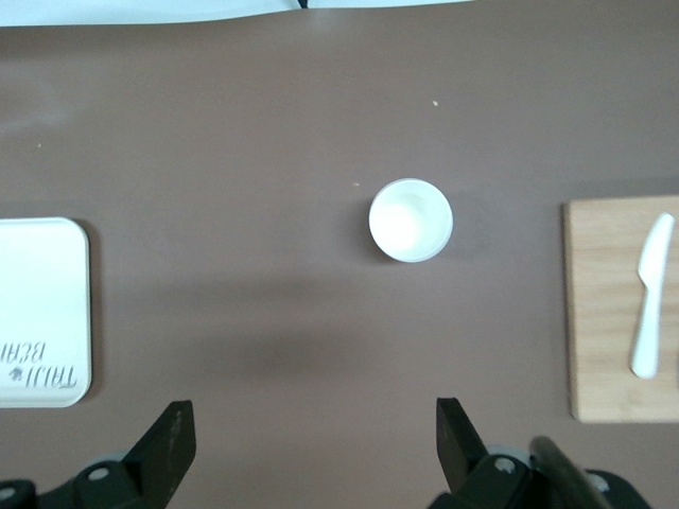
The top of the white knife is 0.6 inches above the work surface.
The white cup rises 2.4 inches from the work surface.
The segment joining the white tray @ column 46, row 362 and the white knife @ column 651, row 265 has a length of 27.2 inches.
